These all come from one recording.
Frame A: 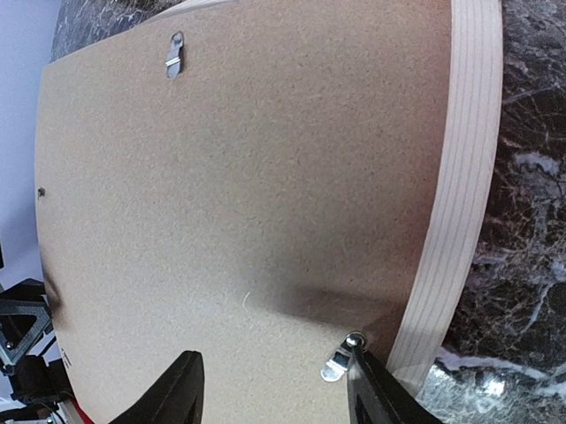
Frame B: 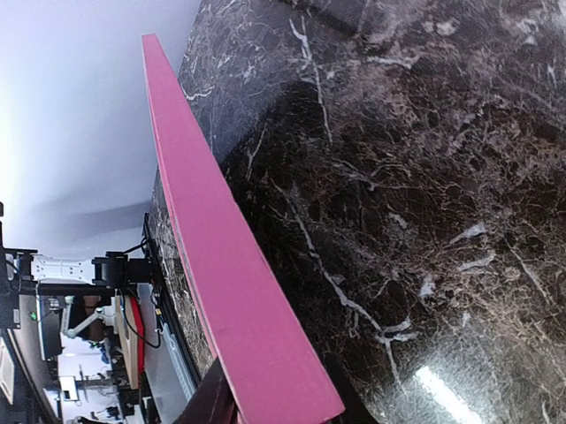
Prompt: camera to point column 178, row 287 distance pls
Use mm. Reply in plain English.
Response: The camera is 551 millimetres from point column 178, row 287.

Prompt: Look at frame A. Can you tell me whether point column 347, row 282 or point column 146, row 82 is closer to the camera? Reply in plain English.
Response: Point column 347, row 282 sits closer.

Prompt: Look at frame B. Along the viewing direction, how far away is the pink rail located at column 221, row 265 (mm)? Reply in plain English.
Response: Maybe 79 millimetres.

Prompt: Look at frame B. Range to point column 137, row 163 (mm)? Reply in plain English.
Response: Somewhere near 769 millimetres.

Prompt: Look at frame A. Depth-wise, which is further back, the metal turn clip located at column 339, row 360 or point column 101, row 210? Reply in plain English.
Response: Point column 101, row 210 is deeper.

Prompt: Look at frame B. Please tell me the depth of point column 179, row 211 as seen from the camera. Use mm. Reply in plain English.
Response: Somewhere near 93 millimetres.

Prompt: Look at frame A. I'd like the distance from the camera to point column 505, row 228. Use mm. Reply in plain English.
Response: I'd say 76 millimetres.

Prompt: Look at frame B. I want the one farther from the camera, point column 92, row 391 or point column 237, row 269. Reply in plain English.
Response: point column 92, row 391

